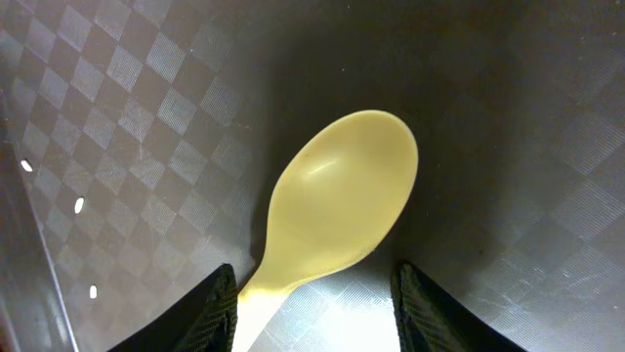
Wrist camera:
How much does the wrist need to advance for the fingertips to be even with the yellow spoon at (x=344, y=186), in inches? Approximately 0.5in.
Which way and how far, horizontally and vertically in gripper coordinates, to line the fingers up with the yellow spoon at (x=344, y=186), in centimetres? 1.0cm right, 2.9cm up.
